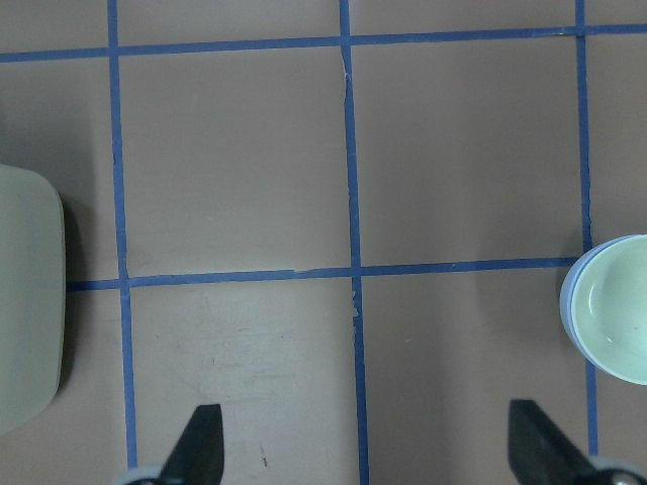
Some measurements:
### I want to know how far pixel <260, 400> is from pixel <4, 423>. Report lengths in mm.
228 mm

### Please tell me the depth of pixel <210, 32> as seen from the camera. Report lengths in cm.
48.3 cm

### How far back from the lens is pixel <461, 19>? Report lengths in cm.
48.3 cm

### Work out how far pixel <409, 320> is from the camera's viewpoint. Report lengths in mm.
486 mm

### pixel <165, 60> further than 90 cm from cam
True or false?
False

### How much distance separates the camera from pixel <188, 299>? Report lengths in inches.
19.1 in

